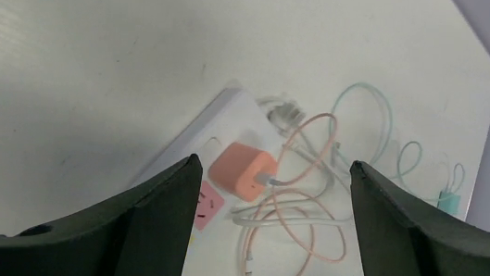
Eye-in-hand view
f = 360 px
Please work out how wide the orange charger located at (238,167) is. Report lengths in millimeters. Approx. 49 mm.
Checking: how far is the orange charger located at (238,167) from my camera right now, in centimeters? Approx. 30.1 cm.
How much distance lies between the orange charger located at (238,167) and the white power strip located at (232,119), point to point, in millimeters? Approx. 50 mm.
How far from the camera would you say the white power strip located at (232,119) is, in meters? Approx. 0.329 m.
